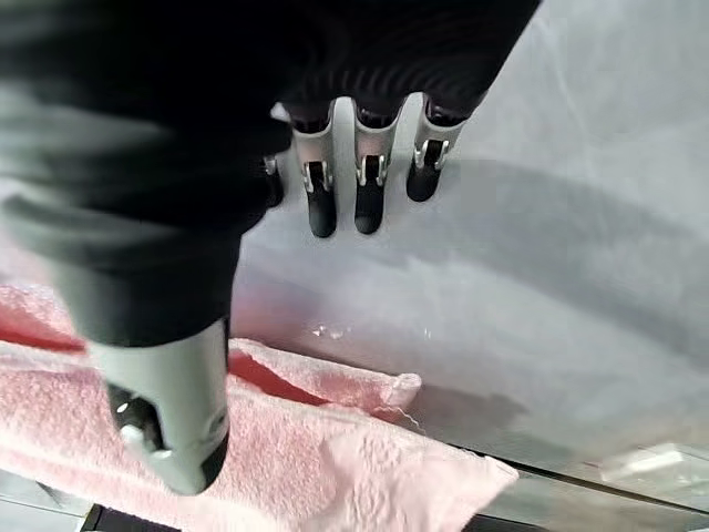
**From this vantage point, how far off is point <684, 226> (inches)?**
7.0 in

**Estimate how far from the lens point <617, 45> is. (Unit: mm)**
131 mm

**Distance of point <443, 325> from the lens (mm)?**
256 mm

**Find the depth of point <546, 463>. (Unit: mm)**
403 mm

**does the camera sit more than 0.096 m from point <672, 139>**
yes

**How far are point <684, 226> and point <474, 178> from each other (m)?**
0.112 m

